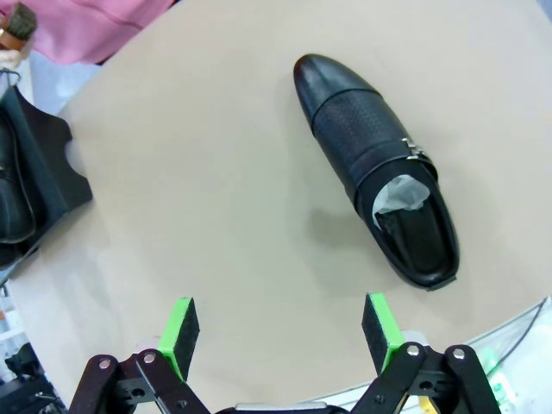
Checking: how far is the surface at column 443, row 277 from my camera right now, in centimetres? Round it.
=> approx. 24 cm
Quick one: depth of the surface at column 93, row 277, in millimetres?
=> approx. 464 mm
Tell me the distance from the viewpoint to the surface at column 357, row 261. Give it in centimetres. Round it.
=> approx. 35 cm
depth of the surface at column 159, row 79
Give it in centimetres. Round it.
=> approx. 39 cm
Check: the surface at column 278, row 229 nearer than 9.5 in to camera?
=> no
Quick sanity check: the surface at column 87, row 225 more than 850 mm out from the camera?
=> no
